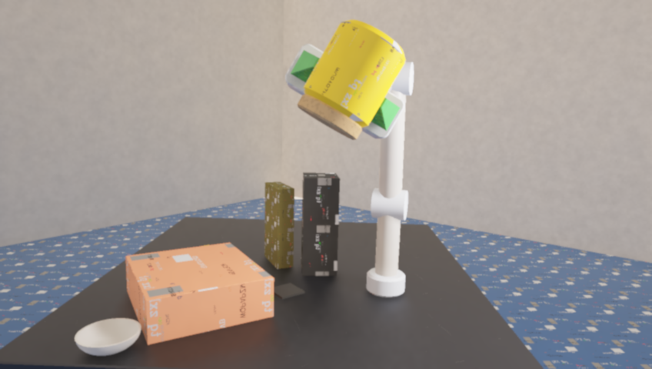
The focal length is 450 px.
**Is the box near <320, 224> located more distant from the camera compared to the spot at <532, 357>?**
Yes.

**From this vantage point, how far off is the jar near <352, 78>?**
Roughly 43.0 centimetres.

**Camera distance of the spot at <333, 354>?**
Roughly 62.0 centimetres.

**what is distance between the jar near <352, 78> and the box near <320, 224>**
Roughly 49.9 centimetres.

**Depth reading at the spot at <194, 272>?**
Roughly 72.9 centimetres.

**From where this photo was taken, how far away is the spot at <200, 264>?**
Roughly 76.9 centimetres.

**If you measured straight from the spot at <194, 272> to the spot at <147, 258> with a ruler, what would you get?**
Roughly 11.7 centimetres.

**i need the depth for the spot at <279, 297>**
Roughly 80.1 centimetres.

